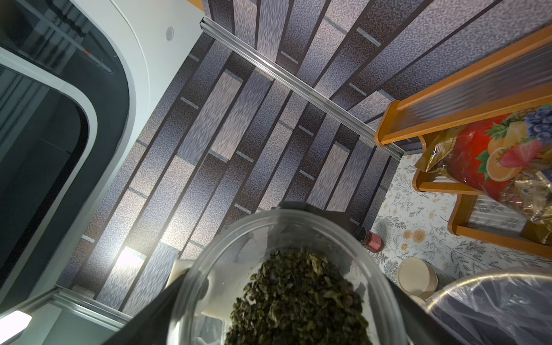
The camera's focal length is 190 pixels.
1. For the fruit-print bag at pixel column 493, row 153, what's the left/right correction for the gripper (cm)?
About 33.0 centimetres to the right, I think.
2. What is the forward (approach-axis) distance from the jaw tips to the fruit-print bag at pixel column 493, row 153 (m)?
0.220 metres or so.
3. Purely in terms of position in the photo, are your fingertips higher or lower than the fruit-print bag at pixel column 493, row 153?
In the photo, the fingertips appear lower than the fruit-print bag at pixel column 493, row 153.
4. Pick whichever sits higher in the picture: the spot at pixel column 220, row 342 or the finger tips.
The finger tips are higher in the picture.
